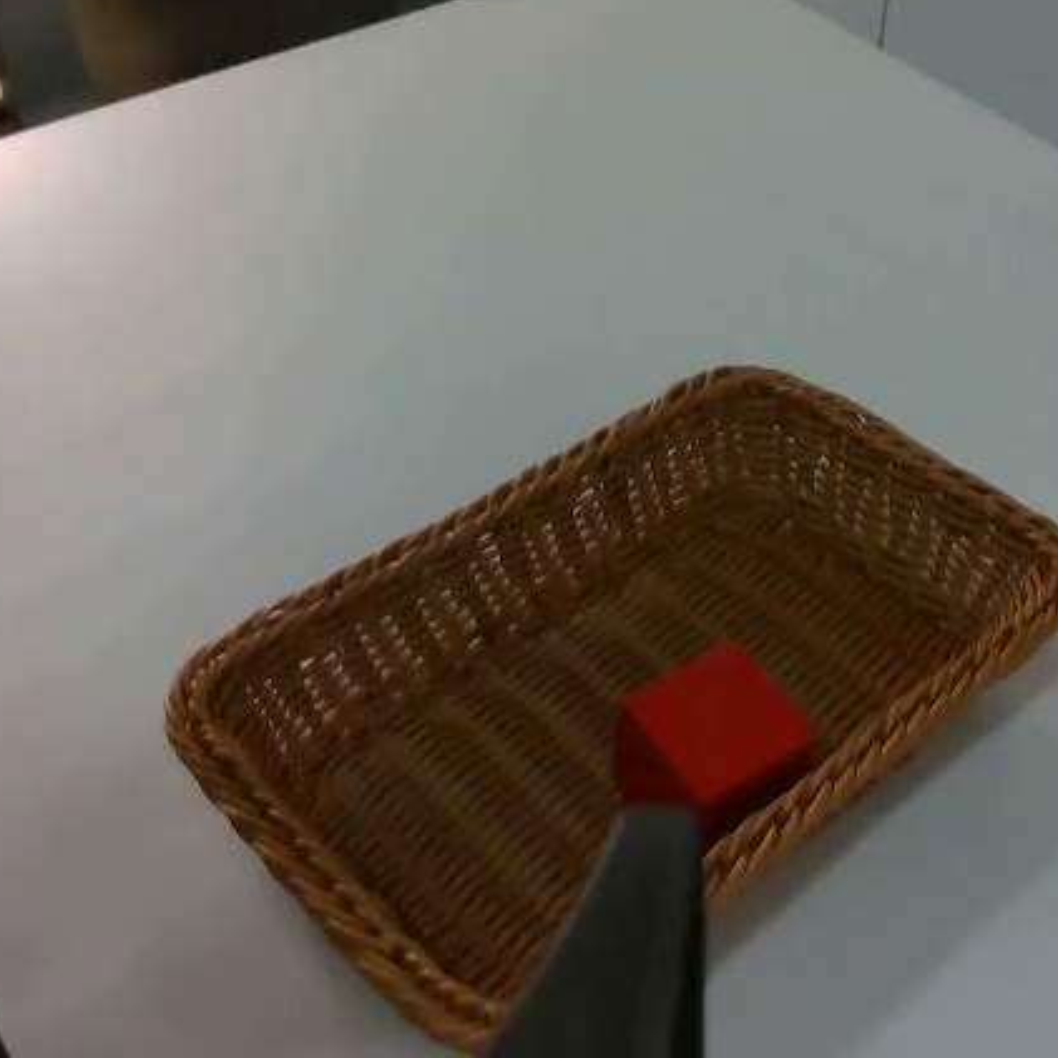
check: width of the cube < 15 cm?
a) Yes b) No
a
distance from camera to the basket?
a) 104 cm b) 192 cm c) 56 cm
c
